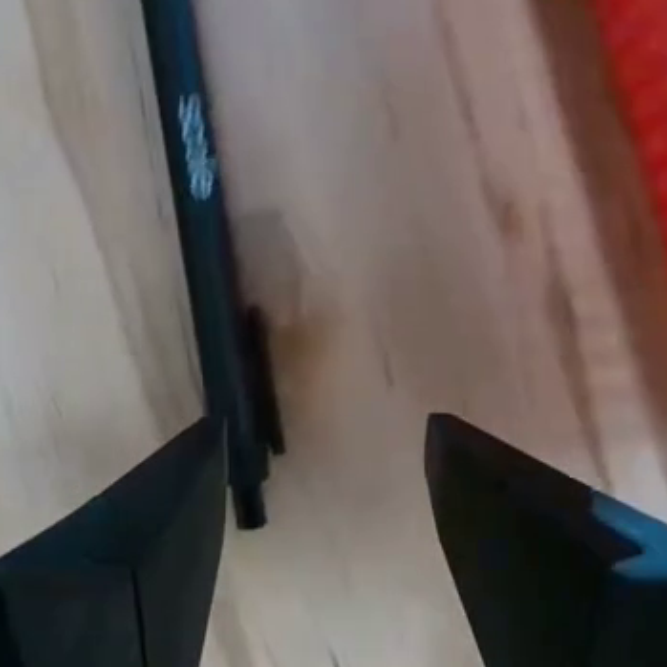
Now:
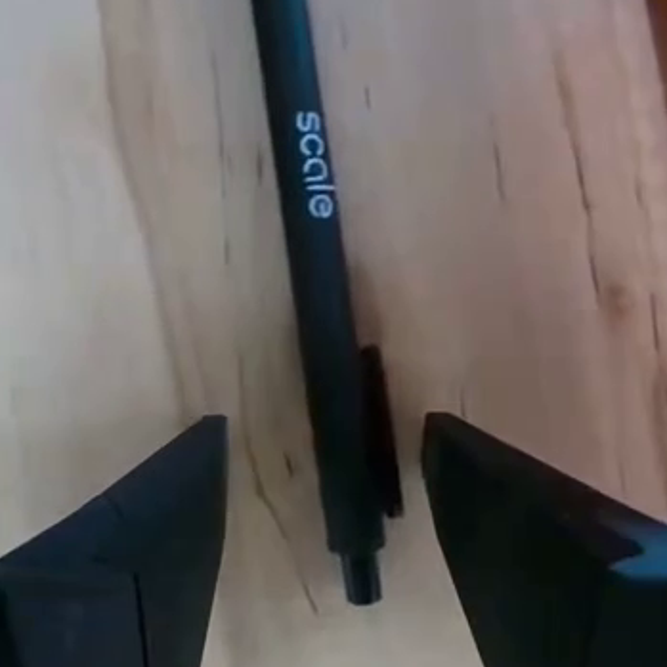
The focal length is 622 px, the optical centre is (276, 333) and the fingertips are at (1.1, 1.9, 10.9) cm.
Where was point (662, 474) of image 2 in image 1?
[564, 367]
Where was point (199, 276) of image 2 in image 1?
[140, 241]
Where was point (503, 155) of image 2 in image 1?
[392, 101]
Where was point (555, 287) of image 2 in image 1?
[451, 215]
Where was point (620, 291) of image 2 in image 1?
[510, 208]
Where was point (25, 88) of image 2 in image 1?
out of view
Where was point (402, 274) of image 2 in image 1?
[307, 218]
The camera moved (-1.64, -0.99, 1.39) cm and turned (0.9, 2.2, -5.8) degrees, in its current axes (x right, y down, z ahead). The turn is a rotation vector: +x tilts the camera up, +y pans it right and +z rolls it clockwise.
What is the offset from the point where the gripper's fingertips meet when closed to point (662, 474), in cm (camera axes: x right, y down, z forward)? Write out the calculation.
Match in image 1: (564, 367)
Lens distortion: small
Corrected for the turn = (564, 367) rotated by (-0.9, -2.2, 5.8) degrees = (531, 403)
Parallax in x = 531 − 662 = -131 px
Pixels from centre = 531 − 276 = 255 px
Depth = (focal length × move right − pixels from centre × move ahead) ÷ parallax = (622 × (-1.64) − 255 × 1.39) ÷ (-131) = (-1020.08 − 354.45) ÷ (-131) = -1374.53 ÷ (-131) = 10.5 cm
Right of the camera = (x − centre x) × depth ÷ focal length = (662 − 276) × 10.5 ÷ 622 = 6.5 cm
Down from the camera = (y − centre y) × depth ÷ focal length = (474 − 333) × 10.5 ÷ 622 = 2.4 cm
Offset = (right, down, depth) − fingertips = (6.5, 2.4, 10.5) − (1.1, 1.9, 10.9) = (5.4, 0.5, -0.4) cm
Would the fingertips close on that exact spot? no
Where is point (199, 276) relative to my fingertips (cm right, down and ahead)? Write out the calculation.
Match in image 1: (140, 241)
Lens distortion: small
Corrected for the turn = (140, 241) rotated by (-0.9, -2.2, 5.8) degrees = (125, 236)
Parallax in x = 125 − 199 = -74 px
Pixels from centre = 125 − 276 = -151 px
Depth = (focal length × move right − pixels from centre × move ahead) ÷ parallax = (622 × (-1.64) − (-151) × 1.39) ÷ (-74) = (-1020.08 − (-209.89)) ÷ (-74) = -810.19 ÷ (-74) = 10.9 cm
Right of the camera = (x − centre x) × depth ÷ focal length = (199 − 276) × 10.9 ÷ 622 = -1.3 cm
Down from the camera = (y − centre y) × depth ÷ focal length = (276 − 333) × 10.9 ÷ 622 = -1.0 cm
Offset = (right, down, depth) − fingertips = (-1.3, -1.0, 10.9) − (1.1, 1.9, 10.9) = (-2.4, -2.9, 0.0) cm
Would the fingertips close on that exact spot? no
